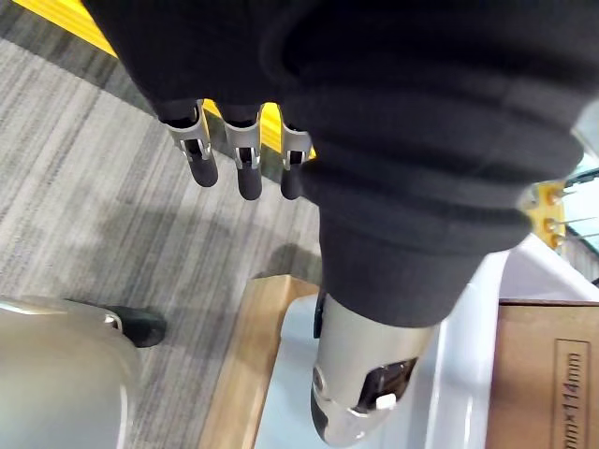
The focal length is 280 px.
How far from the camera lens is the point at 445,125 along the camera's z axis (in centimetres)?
4.6

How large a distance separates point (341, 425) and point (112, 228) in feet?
1.766

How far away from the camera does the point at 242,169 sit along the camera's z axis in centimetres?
18.6

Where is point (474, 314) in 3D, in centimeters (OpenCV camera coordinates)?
(12.4, 6.0, 20.7)

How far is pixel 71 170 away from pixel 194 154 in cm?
47.2

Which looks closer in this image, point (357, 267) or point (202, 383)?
point (357, 267)

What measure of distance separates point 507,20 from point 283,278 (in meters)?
0.577

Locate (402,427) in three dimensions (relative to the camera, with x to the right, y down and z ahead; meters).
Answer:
(0.079, 0.158, 0.231)

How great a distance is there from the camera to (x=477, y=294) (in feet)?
0.687

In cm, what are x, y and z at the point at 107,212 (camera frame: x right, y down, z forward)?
(-35.3, -3.6, 50.5)

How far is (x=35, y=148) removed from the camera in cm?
47.1

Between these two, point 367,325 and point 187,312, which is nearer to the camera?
point 367,325

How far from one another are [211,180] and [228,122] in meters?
0.064

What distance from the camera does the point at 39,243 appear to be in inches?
17.93

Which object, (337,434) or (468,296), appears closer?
(337,434)

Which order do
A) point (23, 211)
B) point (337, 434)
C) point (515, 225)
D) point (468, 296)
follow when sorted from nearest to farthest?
point (515, 225)
point (337, 434)
point (468, 296)
point (23, 211)

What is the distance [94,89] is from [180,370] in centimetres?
54.2

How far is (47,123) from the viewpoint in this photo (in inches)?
19.05

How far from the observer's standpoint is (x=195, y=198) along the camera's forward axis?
578mm

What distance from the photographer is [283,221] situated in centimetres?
66.3

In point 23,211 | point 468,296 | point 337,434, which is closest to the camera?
point 337,434

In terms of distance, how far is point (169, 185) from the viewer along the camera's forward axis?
56.0 cm

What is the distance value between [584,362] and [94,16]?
0.259 metres
